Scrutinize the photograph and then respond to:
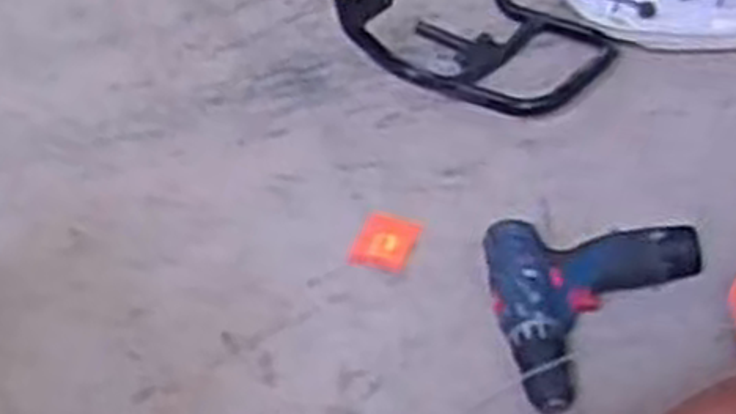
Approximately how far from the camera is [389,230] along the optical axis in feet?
3.78

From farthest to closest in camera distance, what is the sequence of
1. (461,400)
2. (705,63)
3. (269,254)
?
(705,63) → (269,254) → (461,400)

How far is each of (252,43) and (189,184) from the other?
25.7cm

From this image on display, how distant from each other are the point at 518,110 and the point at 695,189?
0.20m

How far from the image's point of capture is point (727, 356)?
1.04 m

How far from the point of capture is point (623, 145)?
1.25m

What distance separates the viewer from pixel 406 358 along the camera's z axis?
106.0 centimetres

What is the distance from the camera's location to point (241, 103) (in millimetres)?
1318

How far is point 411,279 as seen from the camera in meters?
1.13

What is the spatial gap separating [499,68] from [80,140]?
0.45m

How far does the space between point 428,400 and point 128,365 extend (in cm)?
24.8

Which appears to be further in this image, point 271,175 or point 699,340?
point 271,175

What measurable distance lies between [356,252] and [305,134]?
18.8 cm

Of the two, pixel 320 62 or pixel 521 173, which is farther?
pixel 320 62

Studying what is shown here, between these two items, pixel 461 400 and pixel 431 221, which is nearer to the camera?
pixel 461 400

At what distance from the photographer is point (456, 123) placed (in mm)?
1269

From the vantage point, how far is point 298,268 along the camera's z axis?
111.5 centimetres

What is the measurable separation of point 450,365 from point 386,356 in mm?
55

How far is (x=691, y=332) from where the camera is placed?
1061 mm

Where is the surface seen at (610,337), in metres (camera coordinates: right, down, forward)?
(0.206, 0.111, 1.045)

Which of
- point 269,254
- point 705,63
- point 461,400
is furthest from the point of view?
point 705,63

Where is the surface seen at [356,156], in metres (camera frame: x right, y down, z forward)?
(-0.012, -0.050, 1.236)

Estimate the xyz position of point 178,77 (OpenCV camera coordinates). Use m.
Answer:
(-0.203, -0.138, 1.345)
